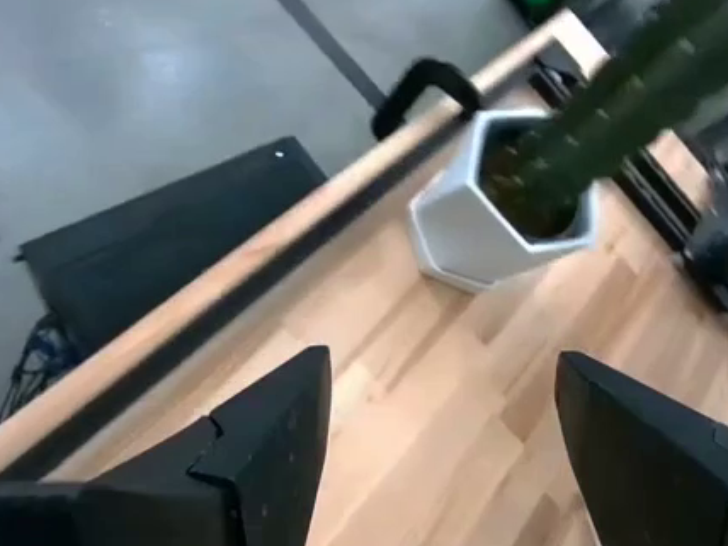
the surface at (381,324) z distance from camera ... 51.5 cm
the surface at (77,507) camera distance ... 3.8 cm
less depth (the surface at (373,335) vs the surface at (366,53)) ... The surface at (373,335)
the surface at (436,341) distance from viewpoint ... 53.1 cm
the surface at (87,153) distance from lens ... 132.4 cm
the surface at (325,415) distance from viewpoint ... 10.2 cm
